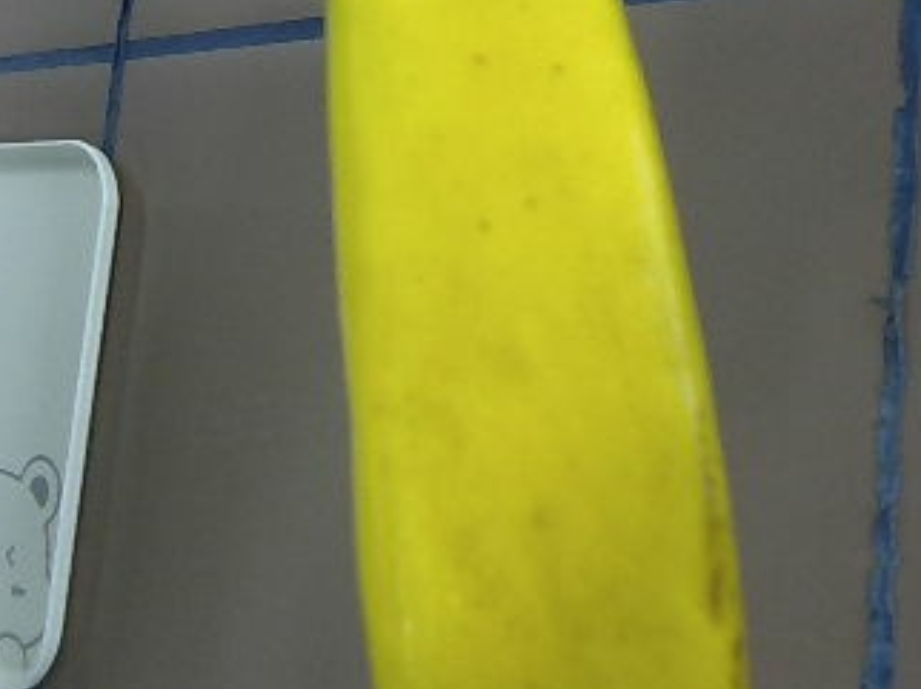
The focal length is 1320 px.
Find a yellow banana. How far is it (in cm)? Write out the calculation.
Position in the image: (544, 516)
Edge pixels: (348, 341), (696, 314)
Apparent size = sqrt((696 - 348)^2 + (341 - 314)^2) = 349 px
Real size: about 3.3 cm
Depth = focal length * real size / apparent size = 1320 * 3.3 / 349 = 12.5 cm
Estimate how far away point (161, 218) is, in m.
0.628
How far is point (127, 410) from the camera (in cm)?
62.1
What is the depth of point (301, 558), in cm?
53.9
